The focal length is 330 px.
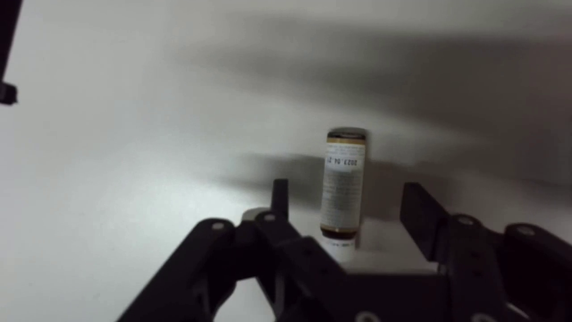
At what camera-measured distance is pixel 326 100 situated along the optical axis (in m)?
0.21

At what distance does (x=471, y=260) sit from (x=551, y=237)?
0.141ft

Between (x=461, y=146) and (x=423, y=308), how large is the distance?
6.23 inches

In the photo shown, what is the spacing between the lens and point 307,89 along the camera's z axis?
0.686 ft

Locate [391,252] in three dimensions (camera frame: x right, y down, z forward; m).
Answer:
(0.069, 0.060, 0.218)

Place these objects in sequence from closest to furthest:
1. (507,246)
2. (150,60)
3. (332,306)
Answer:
1. (332,306)
2. (507,246)
3. (150,60)

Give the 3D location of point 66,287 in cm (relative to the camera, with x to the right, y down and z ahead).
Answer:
(-14.9, 8.4, 22.1)

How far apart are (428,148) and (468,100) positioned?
0.129 feet

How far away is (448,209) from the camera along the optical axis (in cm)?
21.5

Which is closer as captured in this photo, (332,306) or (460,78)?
(332,306)

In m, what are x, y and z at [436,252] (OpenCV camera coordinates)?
(0.060, 0.036, 0.132)

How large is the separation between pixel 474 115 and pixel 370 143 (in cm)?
6.9

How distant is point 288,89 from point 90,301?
0.20 m

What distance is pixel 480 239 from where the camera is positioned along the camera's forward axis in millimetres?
107

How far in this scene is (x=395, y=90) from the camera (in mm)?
209

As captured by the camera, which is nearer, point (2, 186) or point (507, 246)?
point (507, 246)

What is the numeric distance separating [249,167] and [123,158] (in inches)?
3.22

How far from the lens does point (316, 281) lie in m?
0.08

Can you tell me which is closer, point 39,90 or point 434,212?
point 434,212

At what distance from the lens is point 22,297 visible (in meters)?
0.22

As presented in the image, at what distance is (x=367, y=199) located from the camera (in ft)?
0.71

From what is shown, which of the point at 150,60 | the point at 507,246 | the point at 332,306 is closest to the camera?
the point at 332,306

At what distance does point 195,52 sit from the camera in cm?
20.7
